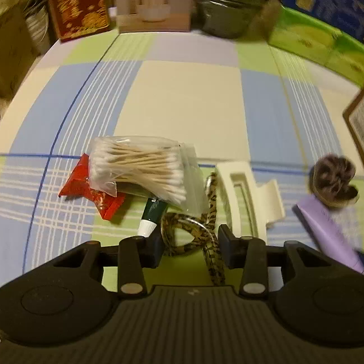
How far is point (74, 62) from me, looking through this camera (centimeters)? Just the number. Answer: 26.6
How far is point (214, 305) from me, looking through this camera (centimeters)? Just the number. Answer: 5.4
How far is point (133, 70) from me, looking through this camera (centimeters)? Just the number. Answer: 25.7
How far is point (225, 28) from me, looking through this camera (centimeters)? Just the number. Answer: 28.7
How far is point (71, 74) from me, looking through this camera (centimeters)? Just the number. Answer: 25.3
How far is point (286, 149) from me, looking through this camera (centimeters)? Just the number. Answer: 21.5
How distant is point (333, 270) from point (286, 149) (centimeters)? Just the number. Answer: 18.3
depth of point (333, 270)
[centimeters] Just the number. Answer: 5.8
